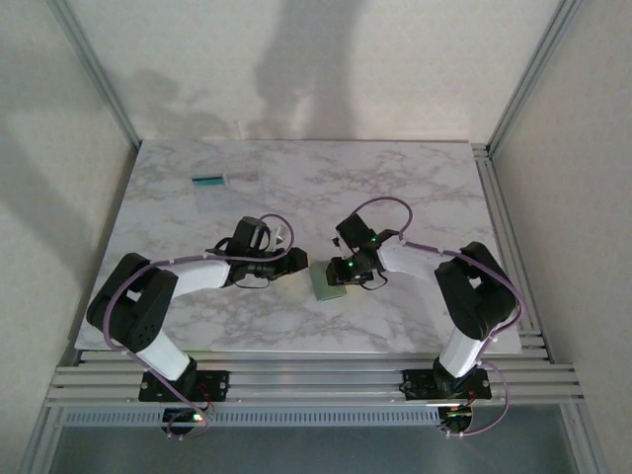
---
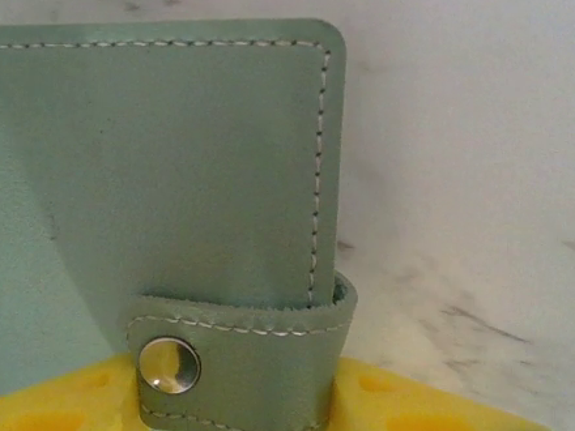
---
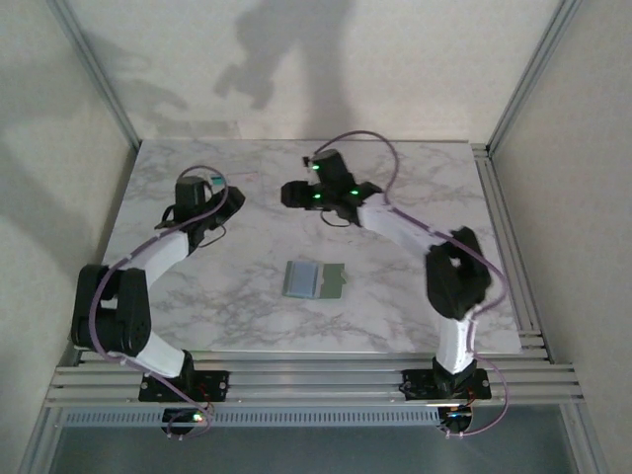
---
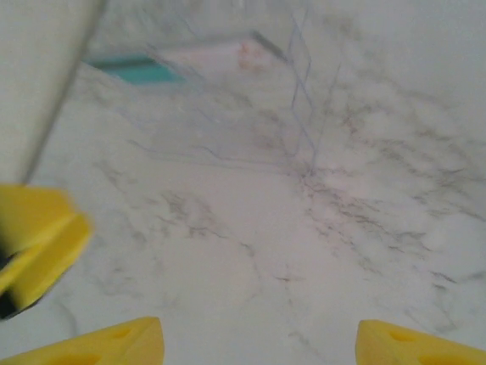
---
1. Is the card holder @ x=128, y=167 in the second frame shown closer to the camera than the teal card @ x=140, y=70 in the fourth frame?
yes
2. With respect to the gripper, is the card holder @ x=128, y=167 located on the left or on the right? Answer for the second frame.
left
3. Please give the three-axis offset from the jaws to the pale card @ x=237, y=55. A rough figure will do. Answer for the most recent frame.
1 inch to the left, 3 inches up and 7 inches forward
